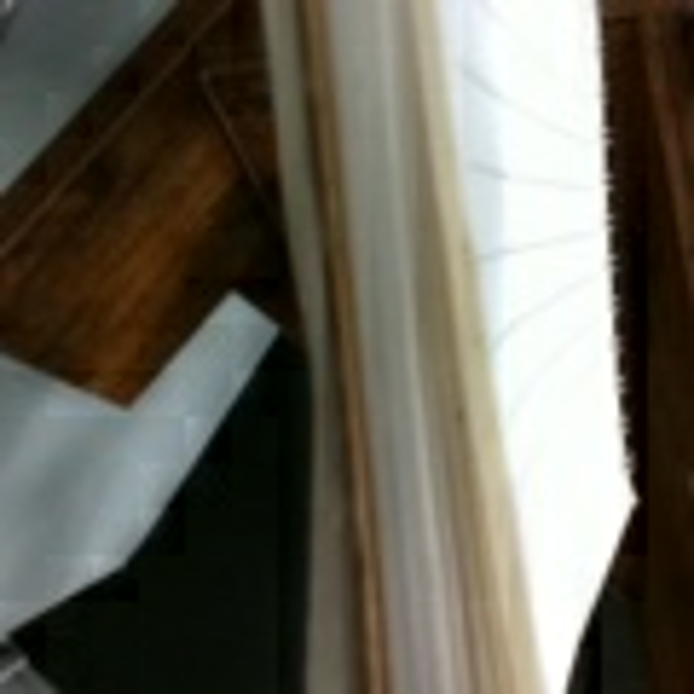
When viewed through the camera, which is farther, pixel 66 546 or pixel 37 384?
pixel 66 546

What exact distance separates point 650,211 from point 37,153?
17.3 cm

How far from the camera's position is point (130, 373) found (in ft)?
1.214

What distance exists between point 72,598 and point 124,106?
46.3cm

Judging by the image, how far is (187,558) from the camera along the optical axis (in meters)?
0.616

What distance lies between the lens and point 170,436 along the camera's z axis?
0.504m

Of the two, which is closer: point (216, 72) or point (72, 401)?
point (216, 72)

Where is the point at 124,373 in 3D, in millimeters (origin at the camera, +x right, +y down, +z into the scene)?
(-104, -1, 365)

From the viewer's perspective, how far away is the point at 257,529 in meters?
0.603

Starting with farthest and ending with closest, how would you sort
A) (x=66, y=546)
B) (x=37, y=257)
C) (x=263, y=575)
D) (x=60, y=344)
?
(x=263, y=575)
(x=66, y=546)
(x=60, y=344)
(x=37, y=257)

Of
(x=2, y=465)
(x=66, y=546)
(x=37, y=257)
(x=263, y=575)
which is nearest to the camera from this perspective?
(x=37, y=257)

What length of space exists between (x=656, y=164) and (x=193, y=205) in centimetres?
16.5

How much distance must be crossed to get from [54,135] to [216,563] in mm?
410

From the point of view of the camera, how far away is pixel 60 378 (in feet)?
1.073

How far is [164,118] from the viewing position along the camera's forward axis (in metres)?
0.275

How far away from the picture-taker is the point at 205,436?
55.7 centimetres

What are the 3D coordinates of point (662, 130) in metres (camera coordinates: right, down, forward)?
(0.077, -0.066, 0.238)

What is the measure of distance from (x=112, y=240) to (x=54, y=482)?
0.553 feet

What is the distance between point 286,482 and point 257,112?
34.2 centimetres

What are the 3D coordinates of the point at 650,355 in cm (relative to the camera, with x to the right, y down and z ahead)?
(7.9, -0.5, 25.3)

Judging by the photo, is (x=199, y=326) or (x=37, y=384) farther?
(x=199, y=326)

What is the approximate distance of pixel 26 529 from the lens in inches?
16.87

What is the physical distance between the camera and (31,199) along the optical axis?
254mm
